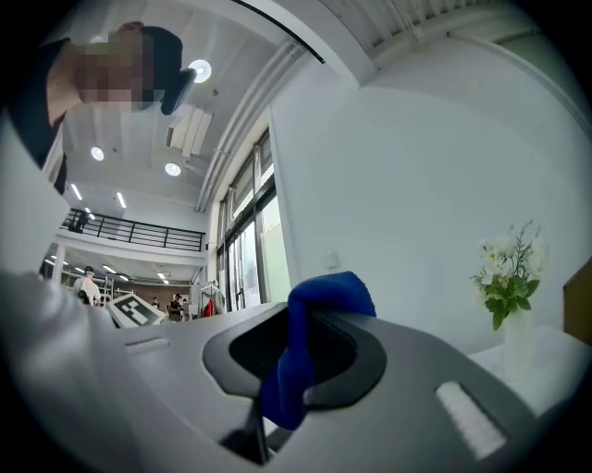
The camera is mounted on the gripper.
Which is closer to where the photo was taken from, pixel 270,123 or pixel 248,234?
Pixel 270,123

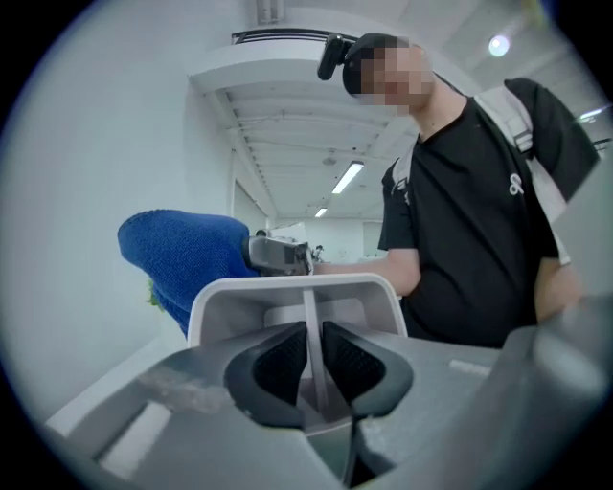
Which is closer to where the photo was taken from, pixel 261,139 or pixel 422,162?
Pixel 422,162

